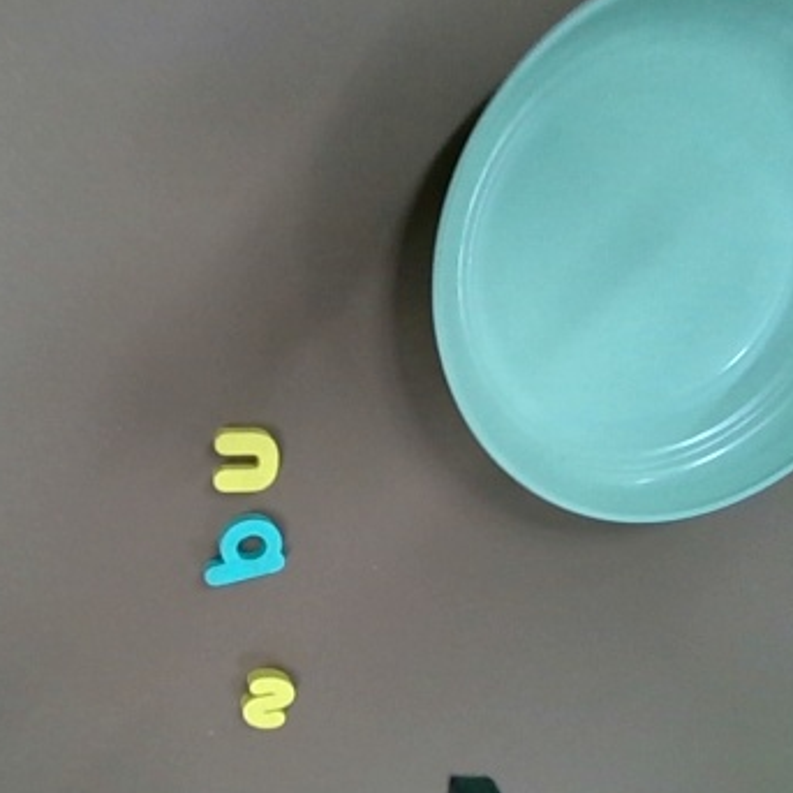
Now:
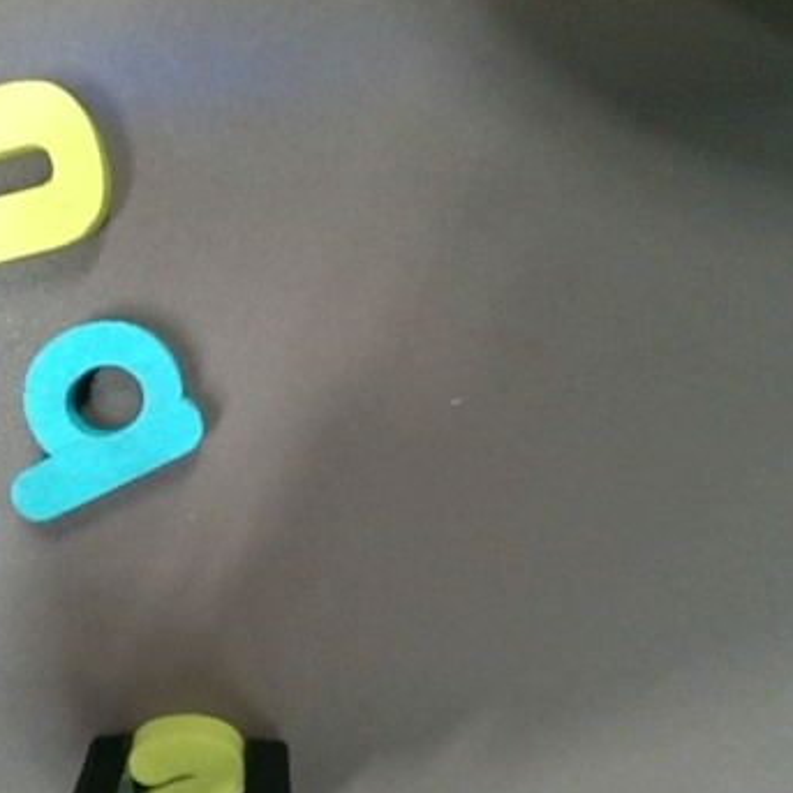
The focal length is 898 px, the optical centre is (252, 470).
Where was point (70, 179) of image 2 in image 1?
[264, 468]
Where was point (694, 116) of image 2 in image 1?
[488, 487]
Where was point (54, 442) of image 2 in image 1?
[227, 558]
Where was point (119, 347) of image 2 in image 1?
[261, 530]
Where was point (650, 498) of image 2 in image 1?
[439, 616]
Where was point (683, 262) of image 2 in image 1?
[472, 535]
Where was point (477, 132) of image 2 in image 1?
[411, 476]
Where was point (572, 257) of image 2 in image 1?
[433, 525]
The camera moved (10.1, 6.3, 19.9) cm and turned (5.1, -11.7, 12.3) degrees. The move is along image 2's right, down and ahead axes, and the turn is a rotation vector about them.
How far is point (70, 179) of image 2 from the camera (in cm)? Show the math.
Match in image 1: (264, 468)
Lens distortion: small
With the camera's turn undone = (264, 468) rotated by (-5.1, 11.7, -12.3) degrees = (458, 526)
Shift in x = 458 - 70 = 388 px
Pixels from centre = 458 - 252 = 206 px
Depth = (focal length * move right - pixels from centre * move ahead) / shift = (898 * 10.1 - 206 * 19.9) / 388 = (9069.8 - 4099.4) / 388 = 4970.4 / 388 = 12.8 cm
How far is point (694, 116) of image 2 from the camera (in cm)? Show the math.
Match in image 1: (488, 487)
Lens distortion: small
With the camera's turn undone = (488, 487) rotated by (-5.1, 11.7, -12.3) degrees = (705, 496)
Shift in y = 496 - 116 = 380 px
Pixels from centre = 496 - 470 = 26 px
Depth = (focal length * move down - pixels from centre * move ahead) / shift = (898 * 6.3 - 26 * 19.9) / 380 = (5657.4 - 517.4) / 380 = 5140 / 380 = 13.5 cm
